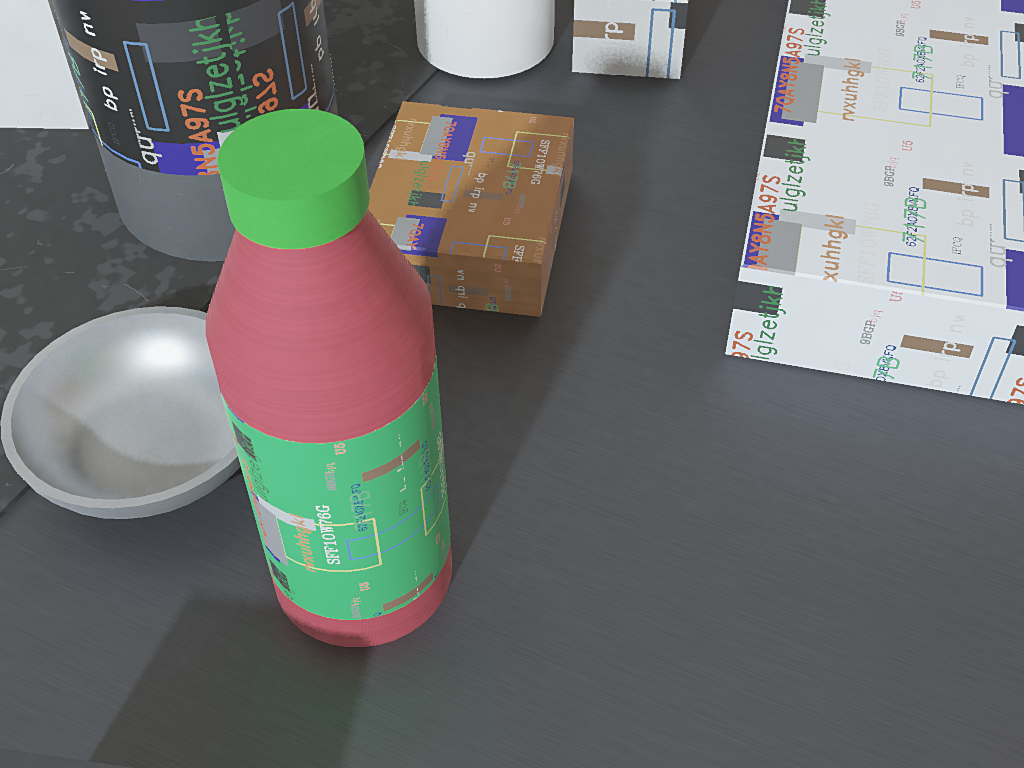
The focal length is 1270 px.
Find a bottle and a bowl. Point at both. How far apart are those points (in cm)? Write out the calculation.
Bottle: at (330, 384), depth ≈ 27.8 cm
Bowl: at (122, 416), depth ≈ 40.9 cm
Gap in the image plane ≈ 8.6 cm
Depth gap = 40.9 - 27.8 = 13.1 cm
Distance = √(gap in the image plane² + depth gap²) = √(8.6² + 13.1²) = 15.7 cm
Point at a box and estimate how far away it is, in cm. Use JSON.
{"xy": [476, 201], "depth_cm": 44.6}
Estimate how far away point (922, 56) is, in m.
0.47
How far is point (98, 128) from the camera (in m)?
0.44
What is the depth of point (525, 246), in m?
0.43
